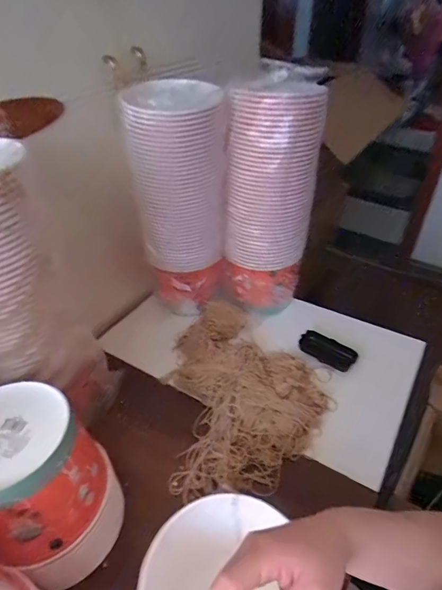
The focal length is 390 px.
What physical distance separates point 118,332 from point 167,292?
0.145m

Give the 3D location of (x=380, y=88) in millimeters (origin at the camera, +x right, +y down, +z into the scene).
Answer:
(133, -171, 327)

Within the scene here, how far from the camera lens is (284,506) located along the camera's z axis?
563 millimetres

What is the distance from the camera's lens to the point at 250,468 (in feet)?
1.912

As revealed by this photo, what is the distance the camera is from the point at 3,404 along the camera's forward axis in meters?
0.438

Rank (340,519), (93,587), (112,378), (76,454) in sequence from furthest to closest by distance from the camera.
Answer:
(112,378) > (93,587) > (76,454) > (340,519)

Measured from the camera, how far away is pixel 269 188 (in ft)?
2.317

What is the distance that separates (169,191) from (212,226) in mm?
106

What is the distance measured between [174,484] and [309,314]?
43.6 cm

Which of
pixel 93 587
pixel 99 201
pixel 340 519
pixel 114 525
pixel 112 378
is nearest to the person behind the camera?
pixel 340 519

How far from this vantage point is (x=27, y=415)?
1.415ft

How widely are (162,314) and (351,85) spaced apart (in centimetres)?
60.0

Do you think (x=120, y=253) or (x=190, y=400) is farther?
(x=120, y=253)

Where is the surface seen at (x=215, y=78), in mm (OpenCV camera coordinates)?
(-12, -523, 955)

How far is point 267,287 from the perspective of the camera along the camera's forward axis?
2.633ft

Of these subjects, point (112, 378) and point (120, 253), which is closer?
point (112, 378)

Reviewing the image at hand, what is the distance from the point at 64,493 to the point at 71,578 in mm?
144

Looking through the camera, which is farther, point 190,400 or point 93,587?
point 190,400

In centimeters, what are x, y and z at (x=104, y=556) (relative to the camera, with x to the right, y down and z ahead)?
(-14.9, 33.4, 50.4)

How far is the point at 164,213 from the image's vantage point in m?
0.723

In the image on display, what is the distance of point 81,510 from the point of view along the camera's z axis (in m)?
0.443

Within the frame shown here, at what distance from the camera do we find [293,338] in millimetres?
783

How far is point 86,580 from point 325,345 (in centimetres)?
53.1
